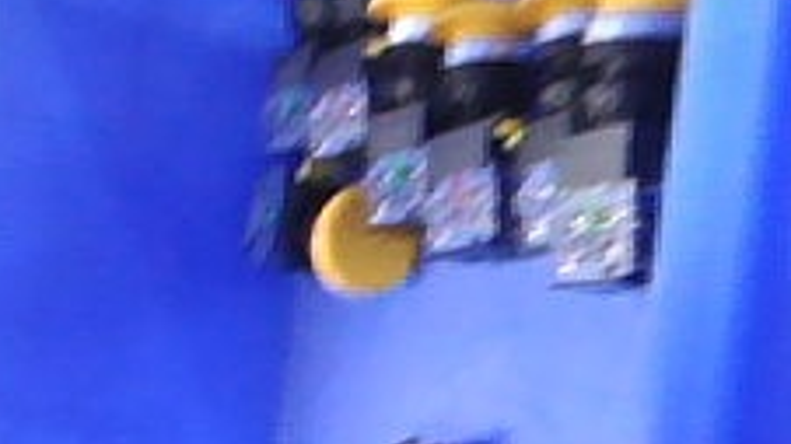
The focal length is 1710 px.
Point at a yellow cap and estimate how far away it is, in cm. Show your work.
Location: (358, 256)
Endpoints: (320, 217), (402, 283)
Size in pixels = sqrt((402 - 320)^2 + (283 - 217)^2) = 105 px
Actual size ≈ 3.7 cm
Distance from the camera = focal length * actual size / size in pixels = 1710 * 3.7 / 105 = 60.3 cm
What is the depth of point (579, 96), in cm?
49.3
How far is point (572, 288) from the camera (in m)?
0.507
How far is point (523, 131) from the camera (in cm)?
53.0
